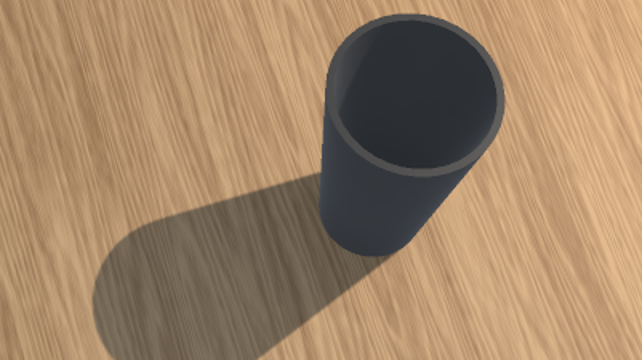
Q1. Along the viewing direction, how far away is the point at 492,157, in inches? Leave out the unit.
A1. 23.7

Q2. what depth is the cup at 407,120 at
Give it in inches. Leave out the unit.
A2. 21.8

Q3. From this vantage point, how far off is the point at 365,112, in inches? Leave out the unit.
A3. 21.6

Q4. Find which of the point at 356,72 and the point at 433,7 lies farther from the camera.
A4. point at 433,7

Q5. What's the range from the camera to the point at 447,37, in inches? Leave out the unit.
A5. 19.6

